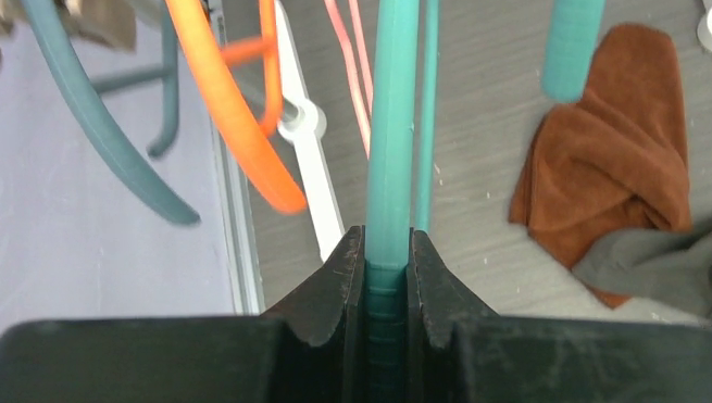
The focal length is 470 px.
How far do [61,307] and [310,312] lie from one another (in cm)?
41.1

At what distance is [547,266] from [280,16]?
1.540ft

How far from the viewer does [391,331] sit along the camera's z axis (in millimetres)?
107

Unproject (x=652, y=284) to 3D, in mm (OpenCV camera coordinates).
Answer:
(285, 80, 432)

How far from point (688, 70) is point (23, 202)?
2.137ft

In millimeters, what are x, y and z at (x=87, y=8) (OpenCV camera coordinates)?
(-91, -66, 163)

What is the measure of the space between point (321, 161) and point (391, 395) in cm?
48.4

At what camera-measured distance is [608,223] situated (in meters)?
0.454

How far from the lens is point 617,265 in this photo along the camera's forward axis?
42.5 centimetres

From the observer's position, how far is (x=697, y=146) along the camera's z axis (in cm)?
46.2

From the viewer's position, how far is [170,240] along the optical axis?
0.562 metres

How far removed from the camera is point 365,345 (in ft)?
0.350

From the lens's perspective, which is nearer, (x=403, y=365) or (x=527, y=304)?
(x=403, y=365)

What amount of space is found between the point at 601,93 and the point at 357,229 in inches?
18.08

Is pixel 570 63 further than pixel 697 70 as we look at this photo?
No

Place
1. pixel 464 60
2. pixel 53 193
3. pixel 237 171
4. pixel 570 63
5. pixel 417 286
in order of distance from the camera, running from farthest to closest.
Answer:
1. pixel 237 171
2. pixel 464 60
3. pixel 53 193
4. pixel 570 63
5. pixel 417 286

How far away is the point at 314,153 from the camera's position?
58.1 centimetres

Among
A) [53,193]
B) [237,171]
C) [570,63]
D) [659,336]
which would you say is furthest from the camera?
[237,171]

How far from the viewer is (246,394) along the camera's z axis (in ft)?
0.115

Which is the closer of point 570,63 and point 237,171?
point 570,63

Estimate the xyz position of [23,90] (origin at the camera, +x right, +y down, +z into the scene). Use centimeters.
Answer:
(-28.8, -9.7, 42.2)

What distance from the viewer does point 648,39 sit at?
1.590ft

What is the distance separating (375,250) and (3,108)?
1.388ft
